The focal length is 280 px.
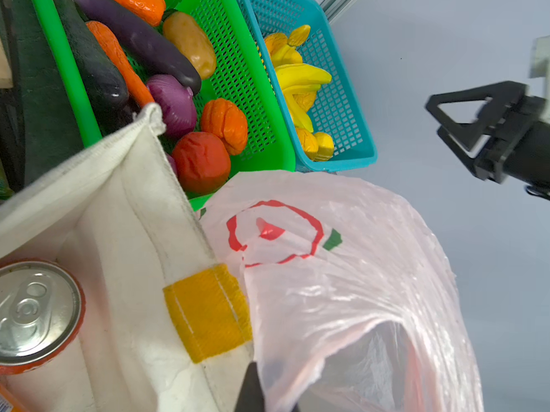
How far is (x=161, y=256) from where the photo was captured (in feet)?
0.43

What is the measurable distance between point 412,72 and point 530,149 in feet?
1.23

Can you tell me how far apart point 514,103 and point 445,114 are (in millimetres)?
57

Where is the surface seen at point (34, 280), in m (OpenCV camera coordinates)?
(-0.148, 0.043, 0.161)

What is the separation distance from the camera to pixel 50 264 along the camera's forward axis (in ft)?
0.55

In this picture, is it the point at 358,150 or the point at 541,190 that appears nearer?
the point at 541,190

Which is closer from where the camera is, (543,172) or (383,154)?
(543,172)

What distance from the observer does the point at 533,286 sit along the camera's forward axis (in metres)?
0.55

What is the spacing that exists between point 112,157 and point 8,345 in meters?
0.13

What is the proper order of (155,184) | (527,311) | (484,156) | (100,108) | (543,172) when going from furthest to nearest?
1. (527,311)
2. (484,156)
3. (543,172)
4. (100,108)
5. (155,184)

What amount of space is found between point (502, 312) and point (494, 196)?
0.22 meters

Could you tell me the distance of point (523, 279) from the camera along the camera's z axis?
555mm

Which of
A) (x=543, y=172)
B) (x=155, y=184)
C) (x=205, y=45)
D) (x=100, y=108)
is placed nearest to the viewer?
(x=155, y=184)

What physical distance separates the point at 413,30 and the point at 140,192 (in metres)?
0.67

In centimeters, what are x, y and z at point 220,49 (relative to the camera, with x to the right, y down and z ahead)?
(-8.5, -22.3, 43.5)

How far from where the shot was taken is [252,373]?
0.08 meters

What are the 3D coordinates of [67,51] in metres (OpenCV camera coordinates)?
(-0.177, -0.123, 0.233)

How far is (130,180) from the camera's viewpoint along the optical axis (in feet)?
0.41

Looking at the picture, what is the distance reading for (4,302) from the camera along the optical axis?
0.15m

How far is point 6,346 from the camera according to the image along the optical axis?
146mm

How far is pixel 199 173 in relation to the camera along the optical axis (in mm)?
332

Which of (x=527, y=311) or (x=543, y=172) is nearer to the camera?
(x=543, y=172)

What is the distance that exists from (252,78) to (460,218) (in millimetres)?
498
